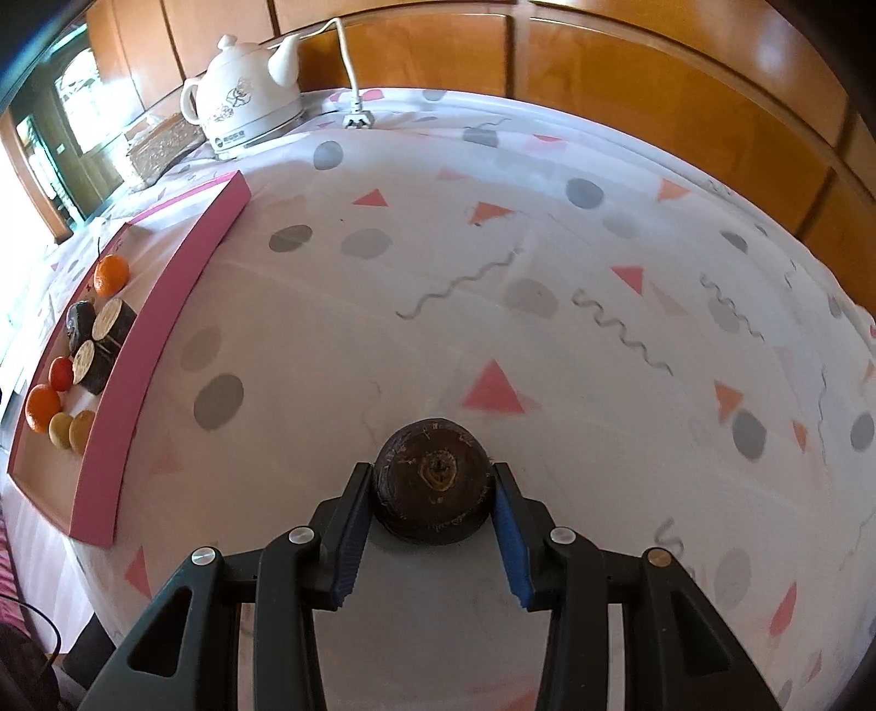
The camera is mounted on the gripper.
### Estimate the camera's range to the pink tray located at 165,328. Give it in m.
0.158 meters

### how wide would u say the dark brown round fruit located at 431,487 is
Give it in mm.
39 millimeters

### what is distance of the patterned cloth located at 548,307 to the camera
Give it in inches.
6.5 inches

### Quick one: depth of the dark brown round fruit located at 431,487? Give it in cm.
10.2 centimeters

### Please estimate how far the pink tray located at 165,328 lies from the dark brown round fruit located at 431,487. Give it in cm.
18.6 centimeters

